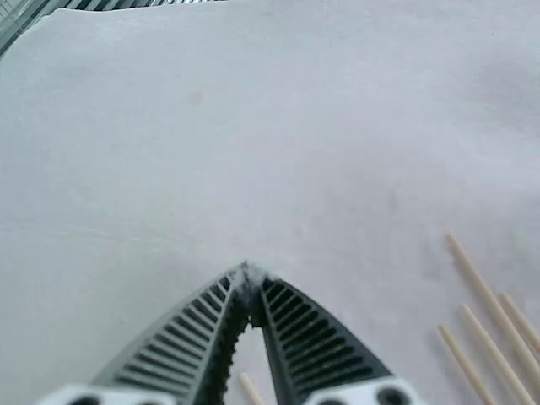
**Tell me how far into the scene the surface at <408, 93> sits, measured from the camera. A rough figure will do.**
257 millimeters

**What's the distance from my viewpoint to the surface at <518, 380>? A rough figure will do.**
171 millimeters

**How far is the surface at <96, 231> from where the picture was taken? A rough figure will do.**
252 millimeters

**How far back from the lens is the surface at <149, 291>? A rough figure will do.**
226 millimeters

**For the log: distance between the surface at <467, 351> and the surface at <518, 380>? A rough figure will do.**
23 millimeters

